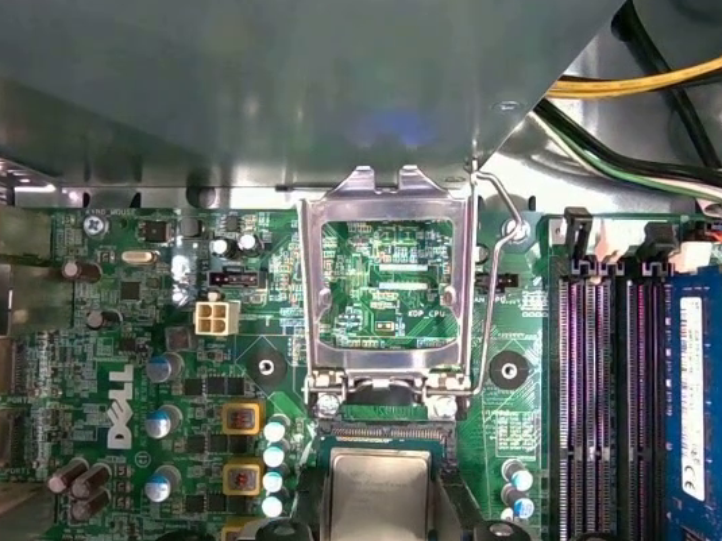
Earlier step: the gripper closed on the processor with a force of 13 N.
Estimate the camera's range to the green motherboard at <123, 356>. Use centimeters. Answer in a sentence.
The depth is 16.8 cm.
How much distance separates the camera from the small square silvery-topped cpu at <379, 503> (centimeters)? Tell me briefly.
Close to 15.7 cm.
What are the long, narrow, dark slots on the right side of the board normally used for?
They hold memory modules and connect them to the computer.
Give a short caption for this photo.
Processor and open socket inside a Dell computer
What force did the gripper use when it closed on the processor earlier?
It used a force of 13 N.
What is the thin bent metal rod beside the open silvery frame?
It is the lever that locks the processor socket shut.
